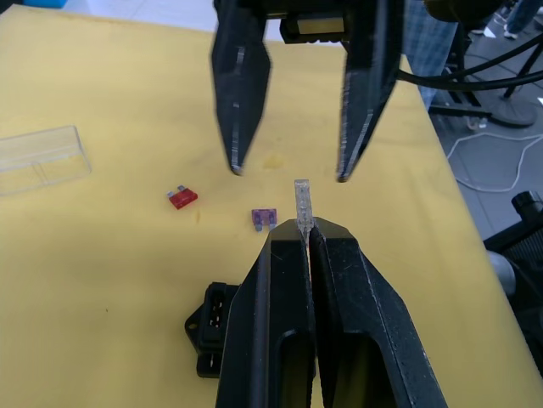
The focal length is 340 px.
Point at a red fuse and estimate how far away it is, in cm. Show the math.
Pixel: (181, 198)
Endpoints: (171, 203), (190, 190)
Size in the image = √((190 - 171)² + (203 - 190)²) = 23 px
Real size ≈ 1.6 cm
Distance = focal length · real size / size in the image = 340 · 1.6 / 23 = 23.7 cm
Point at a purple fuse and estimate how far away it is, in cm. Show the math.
Pixel: (264, 218)
Endpoints: (252, 220), (277, 219)
Size in the image = √((277 - 252)² + (220 - 219)²) = 25 px
Real size ≈ 1.8 cm
Distance = focal length · real size / size in the image = 340 · 1.8 / 25 = 24.5 cm
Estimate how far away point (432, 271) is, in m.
0.23
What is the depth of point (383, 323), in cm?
6.0
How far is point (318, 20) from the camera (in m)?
0.12
